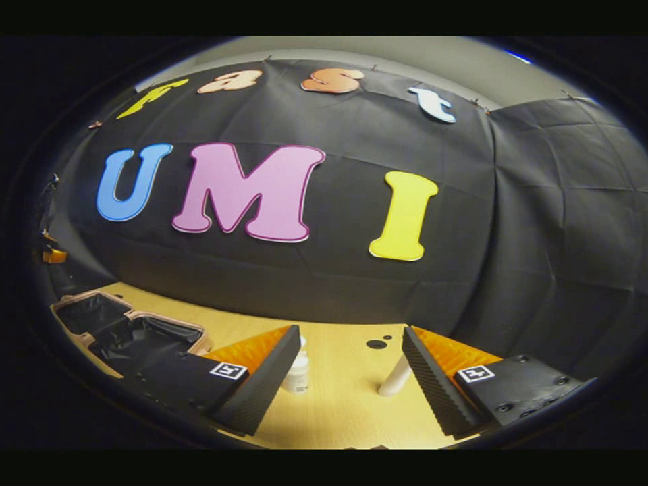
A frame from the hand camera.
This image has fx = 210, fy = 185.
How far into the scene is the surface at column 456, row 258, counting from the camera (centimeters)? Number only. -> 52.3
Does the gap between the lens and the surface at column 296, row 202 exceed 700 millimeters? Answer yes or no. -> No.
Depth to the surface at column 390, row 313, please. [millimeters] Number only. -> 550
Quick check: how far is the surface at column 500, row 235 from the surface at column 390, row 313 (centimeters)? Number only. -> 49.6
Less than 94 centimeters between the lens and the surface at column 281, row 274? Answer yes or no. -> Yes.
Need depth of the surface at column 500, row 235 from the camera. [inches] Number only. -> 19.6
